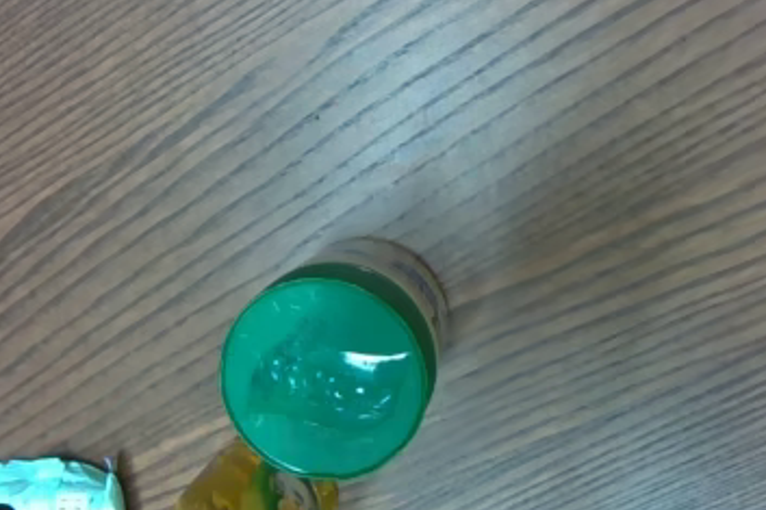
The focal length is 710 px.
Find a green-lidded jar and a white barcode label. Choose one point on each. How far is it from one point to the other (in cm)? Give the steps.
Green-lidded jar: pixel (333, 343), depth ≈ 21.1 cm
White barcode label: pixel (72, 506), depth ≈ 30.7 cm
Difference in the image plane ≈ 14.7 cm
Depth difference = 30.7 − 21.1 = 9.6 cm
Distance = √(difference in the image plane² + depth difference²) = √(14.7² + 9.6²) = 17.6 cm
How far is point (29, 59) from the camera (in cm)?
29.1
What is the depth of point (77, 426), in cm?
32.3
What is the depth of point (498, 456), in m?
0.300
